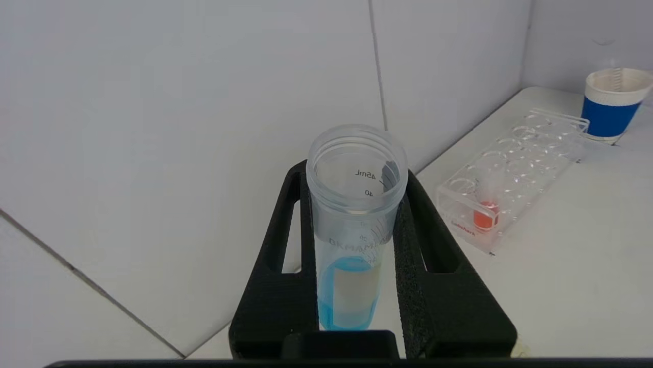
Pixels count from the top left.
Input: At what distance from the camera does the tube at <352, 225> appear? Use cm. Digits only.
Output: 10.6
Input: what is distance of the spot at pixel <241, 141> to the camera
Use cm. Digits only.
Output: 34.3
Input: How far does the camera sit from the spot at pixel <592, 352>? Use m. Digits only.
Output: 0.316
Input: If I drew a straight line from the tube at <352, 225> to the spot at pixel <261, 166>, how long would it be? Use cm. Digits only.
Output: 28.1
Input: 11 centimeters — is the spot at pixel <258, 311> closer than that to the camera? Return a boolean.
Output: True
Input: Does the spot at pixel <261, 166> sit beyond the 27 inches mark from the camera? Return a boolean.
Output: False
